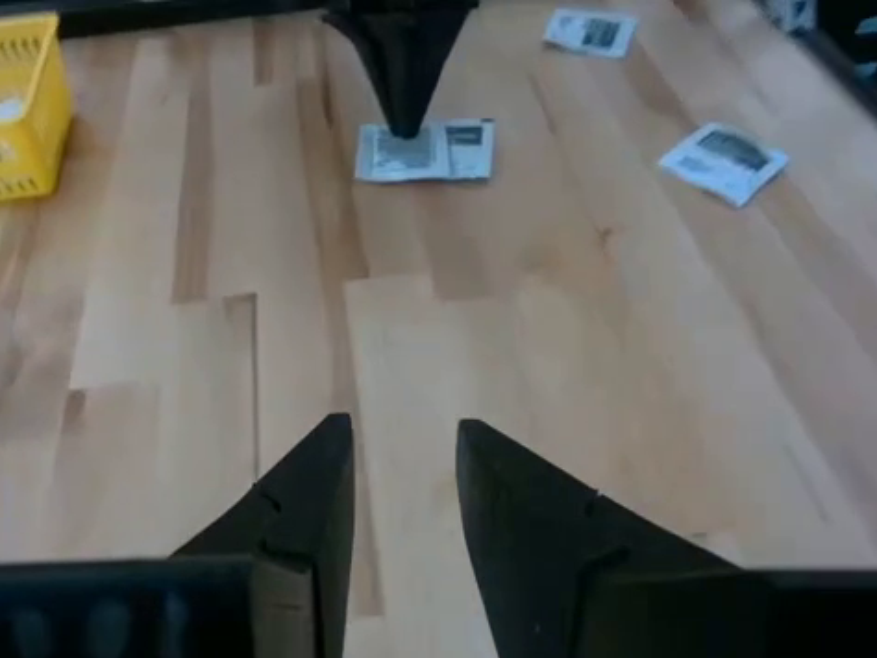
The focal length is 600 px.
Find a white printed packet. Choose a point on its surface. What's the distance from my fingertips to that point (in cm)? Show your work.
Where the fingertips would meet: pixel (412, 442), depth ≈ 11.0 cm
White printed packet: pixel (718, 159), depth ≈ 32.6 cm
Ahead = object depth - fingertip depth = 32.6 - 11.0 = 21.6 cm
Right of the fingertips ≈ 18.9 cm
Down from the fingertips ≈ -11.7 cm
Distance = sqrt(ahead^2 + right^2 + down^2) = sqrt(21.6^2 + 18.9^2 + (-11.7)^2) = 31.0 cm
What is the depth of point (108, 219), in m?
0.337
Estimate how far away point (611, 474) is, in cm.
23.3
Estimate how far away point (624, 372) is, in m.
0.259
